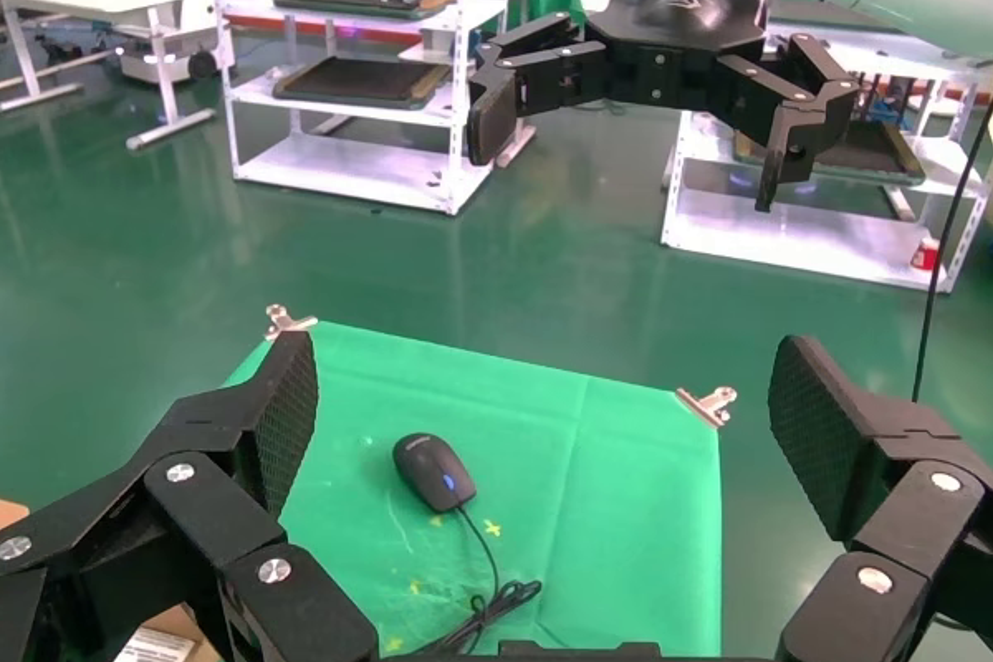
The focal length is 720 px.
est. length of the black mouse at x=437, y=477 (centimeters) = 9
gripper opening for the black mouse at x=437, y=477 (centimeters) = 5
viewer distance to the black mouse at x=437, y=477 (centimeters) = 71
